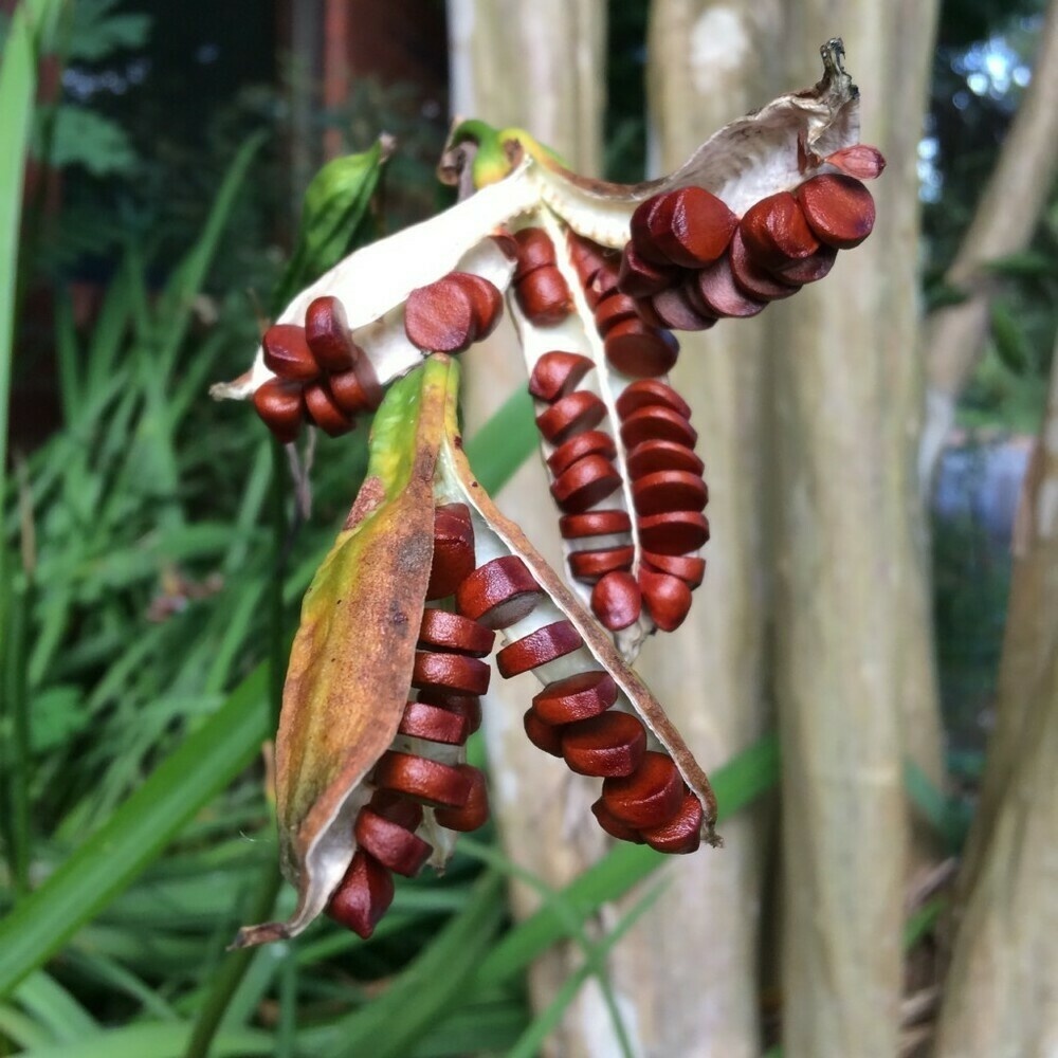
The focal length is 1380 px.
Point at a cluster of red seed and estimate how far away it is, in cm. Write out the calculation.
Position in the image: (736, 252)
Edge pixels: (618, 284), (872, 210)
Size in the image = sqrt((872 - 618)^2 + (284 - 210)^2) = 265 px
Real size: about 2.4 cm
Depth = focal length * real size / size in the image = 1380 * 2.4 / 265 = 12.5 cm
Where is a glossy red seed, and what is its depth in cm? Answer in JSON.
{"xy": [422, 780], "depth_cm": 10.9}
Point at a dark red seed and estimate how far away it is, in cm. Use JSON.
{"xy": [362, 895], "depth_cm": 11.0}
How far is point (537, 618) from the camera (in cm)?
12.0
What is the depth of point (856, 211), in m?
0.12
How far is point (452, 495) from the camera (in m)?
0.12
